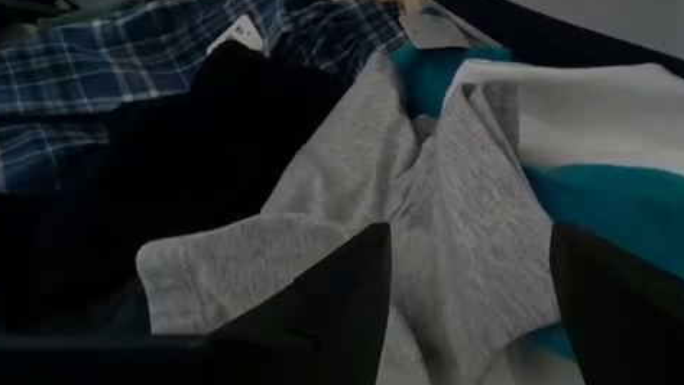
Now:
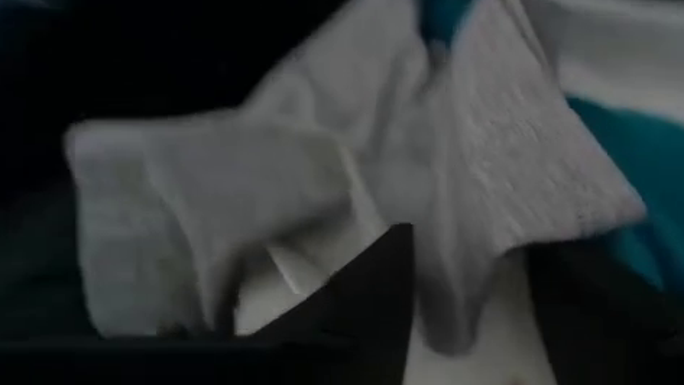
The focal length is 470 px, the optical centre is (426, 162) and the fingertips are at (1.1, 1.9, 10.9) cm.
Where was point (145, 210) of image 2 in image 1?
[198, 303]
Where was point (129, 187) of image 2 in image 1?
[183, 286]
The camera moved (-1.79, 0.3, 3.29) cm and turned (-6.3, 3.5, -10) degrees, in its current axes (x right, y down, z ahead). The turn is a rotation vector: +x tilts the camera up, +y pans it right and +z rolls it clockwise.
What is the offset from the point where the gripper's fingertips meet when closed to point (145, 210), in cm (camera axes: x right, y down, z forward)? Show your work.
In image 1: (198, 303)
Lens distortion: small
Without the rotation = (198, 303) rotated by (6.3, -3.5, 10) degrees = (150, 208)
Parallax in x = 150 − 145 = 5 px, too small to triangulate
Estimated depth ≈ 13.4 cm
Right of the camera = (x − centre x) × depth ÷ focal length = (145 − 426) × 13.4 ÷ 470 = -8.0 cm
Down from the camera = (y − centre y) × depth ÷ focal length = (210 − 162) × 13.4 ÷ 470 = 1.4 cm
From the fingertips = (right, down, depth) − fingertips = (-8.0, 1.4, 13.4) − (1.1, 1.9, 10.9) = (-9.1, -0.5, 2.5) cm
Between the fingers? no
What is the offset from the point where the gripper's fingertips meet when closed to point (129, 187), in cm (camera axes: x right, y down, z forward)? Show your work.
In image 1: (183, 286)
Lens distortion: small
Without the rotation = (183, 286) rotated by (6.3, -3.5, 10) degrees = (136, 189)
Parallax in x = 136 − 129 = 7 px, too small to triangulate
Estimated depth ≈ 13.4 cm
Right of the camera = (x − centre x) × depth ÷ focal length = (129 − 426) × 13.4 ÷ 470 = -8.5 cm
Down from the camera = (y − centre y) × depth ÷ focal length = (187 − 162) × 13.4 ÷ 470 = 0.7 cm
From the fingertips = (right, down, depth) − fingertips = (-8.5, 0.7, 13.4) − (1.1, 1.9, 10.9) = (-9.6, -1.2, 2.5) cm
Between the fingers? no
